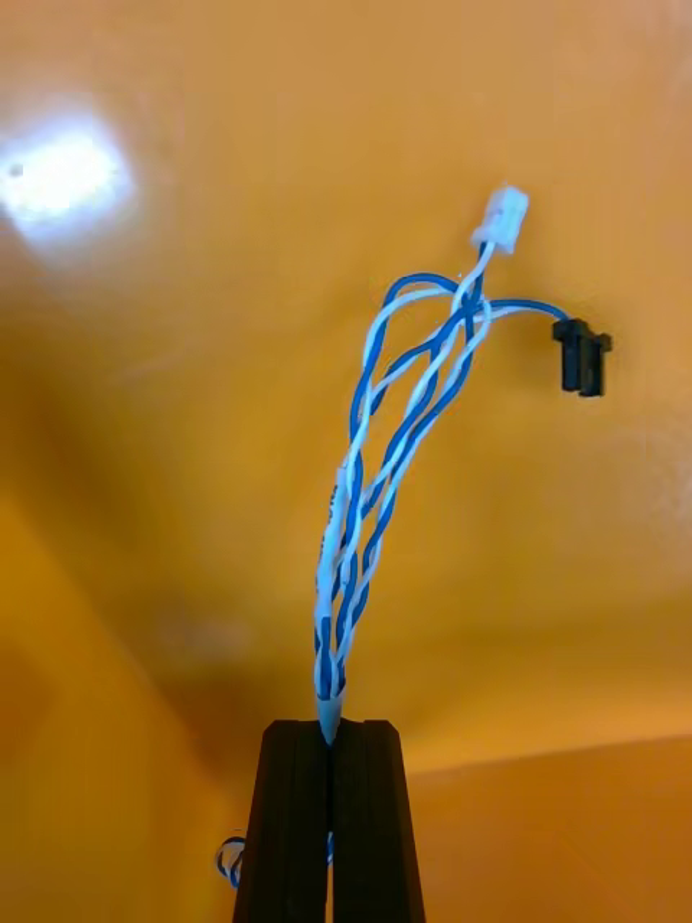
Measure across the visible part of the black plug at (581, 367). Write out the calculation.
True size ~ 1.3 cm
Edges: (581, 320), (581, 395)
Apparent size = 395 - 320 = 75 px
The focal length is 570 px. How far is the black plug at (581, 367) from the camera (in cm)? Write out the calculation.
Depth = focal length * true size / apparent size = 570 * 1.3 / 75 = 9.9 cm
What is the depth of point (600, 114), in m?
0.082
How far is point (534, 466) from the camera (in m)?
0.111
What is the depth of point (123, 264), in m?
0.100
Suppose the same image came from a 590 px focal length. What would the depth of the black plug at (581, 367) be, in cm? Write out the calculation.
Depth = focal length * true size / apparent size = 590 * 1.3 / 75 = 10.2 cm
